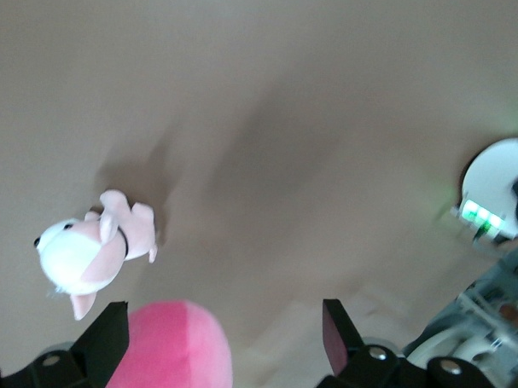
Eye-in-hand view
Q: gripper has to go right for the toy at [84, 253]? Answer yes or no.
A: No
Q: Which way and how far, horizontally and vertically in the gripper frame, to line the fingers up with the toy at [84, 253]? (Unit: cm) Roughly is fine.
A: 20 centimeters left / 6 centimeters down
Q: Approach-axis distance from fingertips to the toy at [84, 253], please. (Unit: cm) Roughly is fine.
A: Around 26 centimeters
